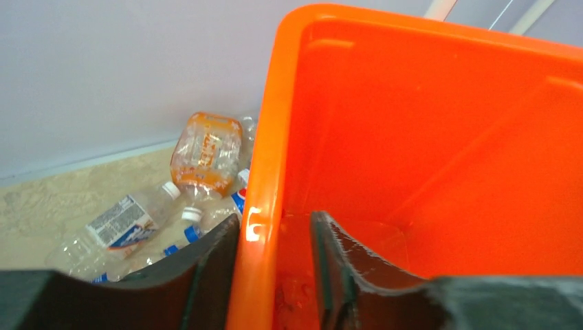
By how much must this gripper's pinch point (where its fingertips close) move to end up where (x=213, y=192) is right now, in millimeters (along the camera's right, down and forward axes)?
(-133, 17, 354)

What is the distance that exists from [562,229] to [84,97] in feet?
1.916

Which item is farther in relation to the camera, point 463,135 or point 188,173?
point 188,173

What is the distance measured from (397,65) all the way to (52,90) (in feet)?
1.541

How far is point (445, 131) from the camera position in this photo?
252mm

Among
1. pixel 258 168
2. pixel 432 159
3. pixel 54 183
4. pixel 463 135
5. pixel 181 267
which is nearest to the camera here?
pixel 181 267

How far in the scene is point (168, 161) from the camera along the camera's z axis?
558 millimetres

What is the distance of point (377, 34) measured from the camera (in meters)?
0.186

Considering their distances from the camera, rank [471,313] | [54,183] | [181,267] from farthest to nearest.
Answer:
[54,183] > [181,267] > [471,313]

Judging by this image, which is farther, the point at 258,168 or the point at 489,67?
the point at 489,67

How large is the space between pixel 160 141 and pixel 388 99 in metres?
0.486

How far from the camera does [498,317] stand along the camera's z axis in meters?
0.031

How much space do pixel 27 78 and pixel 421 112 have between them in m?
0.490

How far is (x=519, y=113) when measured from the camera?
0.222 meters

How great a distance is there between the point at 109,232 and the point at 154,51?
267mm

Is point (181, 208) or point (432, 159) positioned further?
point (181, 208)

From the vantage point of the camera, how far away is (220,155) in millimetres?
518

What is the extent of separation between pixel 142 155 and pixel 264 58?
0.956ft

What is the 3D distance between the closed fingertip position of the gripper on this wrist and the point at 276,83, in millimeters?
67

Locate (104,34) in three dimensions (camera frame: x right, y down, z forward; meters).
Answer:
(-0.250, -0.174, 0.381)

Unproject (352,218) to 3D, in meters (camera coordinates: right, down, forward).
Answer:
(0.073, 0.067, 0.383)

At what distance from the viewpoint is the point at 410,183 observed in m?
0.322

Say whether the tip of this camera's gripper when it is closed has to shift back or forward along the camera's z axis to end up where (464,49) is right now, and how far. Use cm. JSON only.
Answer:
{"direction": "forward", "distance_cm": 4.0}

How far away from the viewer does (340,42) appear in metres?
0.189

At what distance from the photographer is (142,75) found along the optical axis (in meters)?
0.452

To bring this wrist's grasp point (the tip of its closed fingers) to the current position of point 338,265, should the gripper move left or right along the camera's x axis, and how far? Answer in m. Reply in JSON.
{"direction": "right", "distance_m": 0.020}

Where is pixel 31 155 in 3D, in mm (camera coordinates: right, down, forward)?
(-447, -20, 493)
